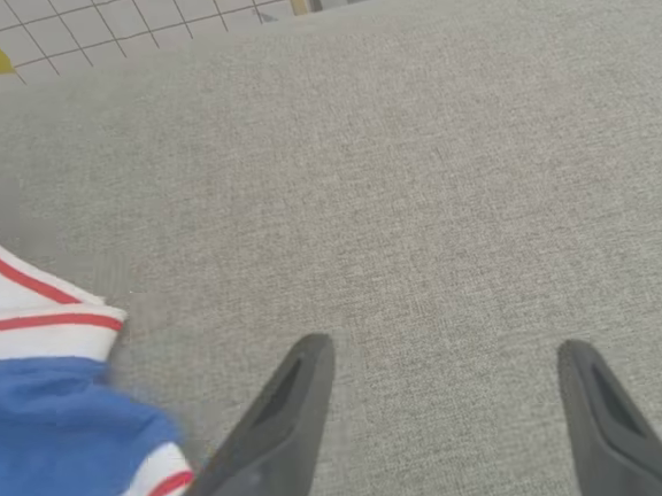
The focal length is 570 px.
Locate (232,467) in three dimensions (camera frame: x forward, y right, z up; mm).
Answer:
(77, -13, -30)

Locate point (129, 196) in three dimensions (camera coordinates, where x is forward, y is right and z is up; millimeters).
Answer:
(266, -86, 22)

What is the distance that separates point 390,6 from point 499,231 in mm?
189

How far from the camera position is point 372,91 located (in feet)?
0.924

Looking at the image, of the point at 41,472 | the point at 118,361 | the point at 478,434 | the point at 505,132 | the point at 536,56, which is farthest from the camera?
the point at 536,56

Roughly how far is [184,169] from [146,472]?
0.139 metres

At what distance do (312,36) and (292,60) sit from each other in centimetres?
2.7

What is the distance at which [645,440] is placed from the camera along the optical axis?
73 mm

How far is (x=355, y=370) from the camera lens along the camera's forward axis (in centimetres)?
18.6

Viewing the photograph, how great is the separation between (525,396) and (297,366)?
10.2 centimetres

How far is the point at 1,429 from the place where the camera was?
196 millimetres

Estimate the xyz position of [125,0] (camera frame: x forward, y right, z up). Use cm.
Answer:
(82.0, -26.3, 32.3)

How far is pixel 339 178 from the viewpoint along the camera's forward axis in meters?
0.244

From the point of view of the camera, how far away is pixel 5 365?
0.662 feet

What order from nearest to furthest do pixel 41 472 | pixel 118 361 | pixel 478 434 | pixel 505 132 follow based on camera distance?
pixel 478 434, pixel 41 472, pixel 118 361, pixel 505 132

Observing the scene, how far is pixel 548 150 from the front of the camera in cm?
23.2

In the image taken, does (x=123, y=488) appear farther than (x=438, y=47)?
No

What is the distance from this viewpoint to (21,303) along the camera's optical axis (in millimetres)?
219

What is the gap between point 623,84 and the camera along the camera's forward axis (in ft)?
0.824

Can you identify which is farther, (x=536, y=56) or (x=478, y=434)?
(x=536, y=56)

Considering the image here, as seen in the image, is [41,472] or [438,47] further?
[438,47]

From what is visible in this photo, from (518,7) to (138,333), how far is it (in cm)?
25.6

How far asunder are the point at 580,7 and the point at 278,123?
0.175 meters
